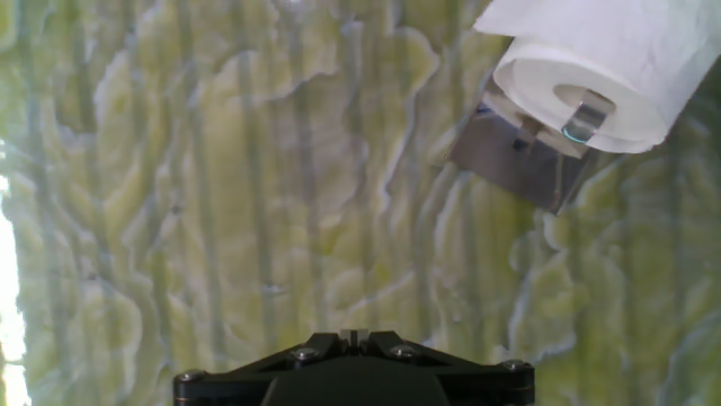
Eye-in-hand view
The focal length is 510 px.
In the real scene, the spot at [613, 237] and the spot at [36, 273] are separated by 44.4 cm, point to point.
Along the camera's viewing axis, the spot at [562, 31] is 28.6 cm out.
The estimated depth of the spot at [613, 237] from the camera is 39.7 cm.
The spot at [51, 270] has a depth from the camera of 39.0 cm.
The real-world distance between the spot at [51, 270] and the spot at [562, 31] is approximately 39.3 cm.
